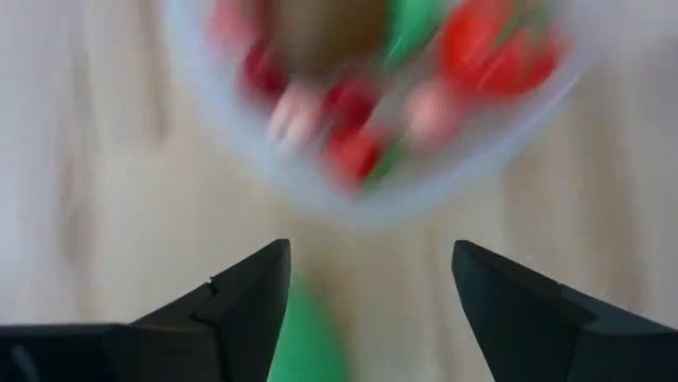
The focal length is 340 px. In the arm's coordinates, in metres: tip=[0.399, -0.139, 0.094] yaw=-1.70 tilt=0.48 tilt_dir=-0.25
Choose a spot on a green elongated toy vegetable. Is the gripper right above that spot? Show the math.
Green elongated toy vegetable: pixel (304, 339)
Spot straight below the gripper: (347, 247)
Error right in the picture ≈ -0.027 m
Error up in the picture ≈ -0.057 m
Picture right, in the arm's axes = (cos(yaw), sin(yaw)) = (cos(-1.70), sin(-1.70)) = (-0.129, -0.992)
Picture up, in the arm's axes = (-sin(yaw), cos(yaw)) = (0.992, -0.129)
Move = error right · picture right + error up · picture up = -0.027 · (-0.129, -0.992) + (-0.057) · (0.992, -0.129) = (-0.053, 0.034) m
New position = tip + move = (0.399, -0.139) + (-0.053, 0.034) = (0.346, -0.105) m
Length of the move = √((-0.053)² + 0.034²) = 0.063 m
Lined up (within 0.02 m)? 0.063 ≥ 0.02, so no
